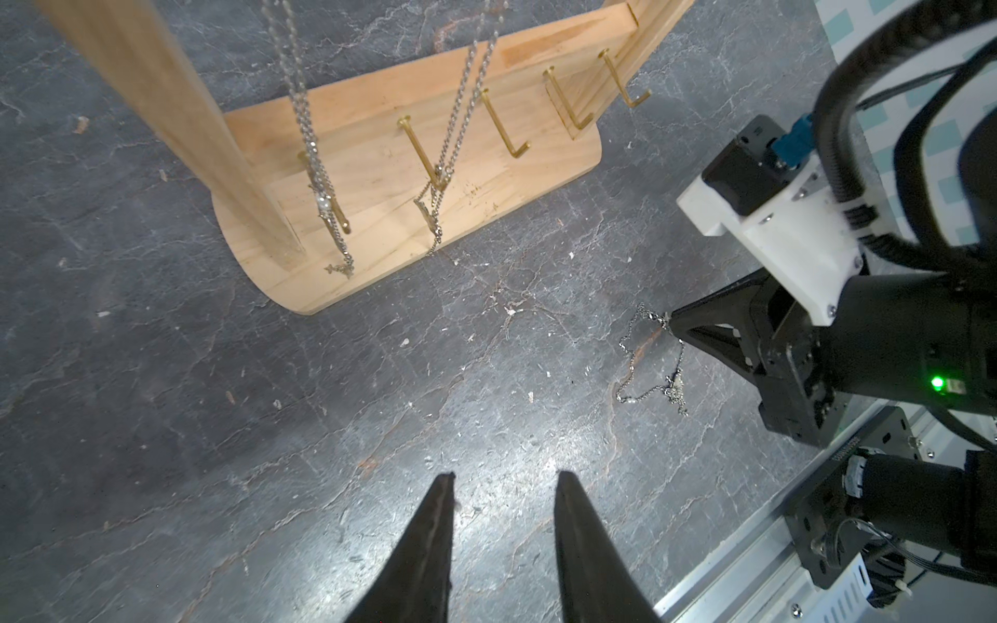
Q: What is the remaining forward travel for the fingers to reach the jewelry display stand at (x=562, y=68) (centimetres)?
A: 14.9 centimetres
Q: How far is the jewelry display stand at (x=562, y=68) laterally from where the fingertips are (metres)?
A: Right 0.031 metres
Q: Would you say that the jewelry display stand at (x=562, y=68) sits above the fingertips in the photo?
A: Yes
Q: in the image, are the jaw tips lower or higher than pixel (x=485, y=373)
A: Lower
